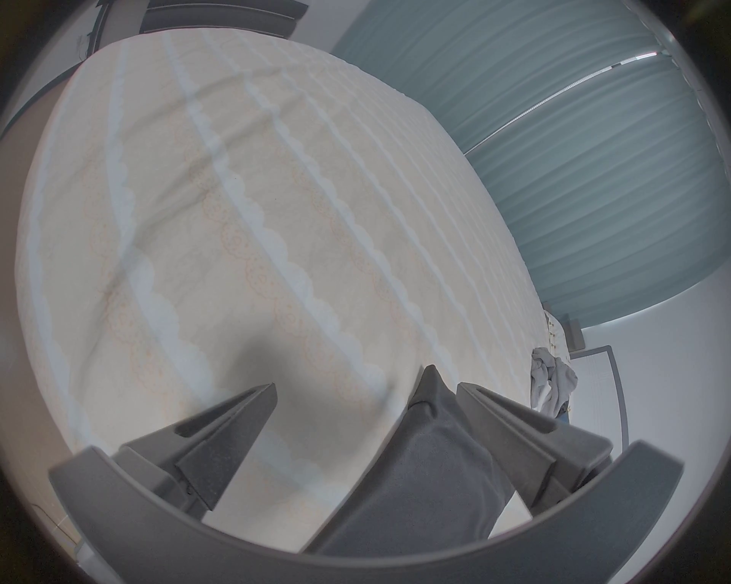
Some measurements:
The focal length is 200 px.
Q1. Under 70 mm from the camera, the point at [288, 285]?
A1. No.

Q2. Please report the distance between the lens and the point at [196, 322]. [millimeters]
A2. 81 mm.

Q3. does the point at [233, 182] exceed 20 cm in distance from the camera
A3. No.

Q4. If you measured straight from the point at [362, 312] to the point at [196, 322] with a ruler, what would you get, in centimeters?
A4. 10.8 cm.

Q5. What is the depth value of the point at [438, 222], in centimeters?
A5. 28.3 cm.

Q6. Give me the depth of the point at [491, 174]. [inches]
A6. 43.8 in.

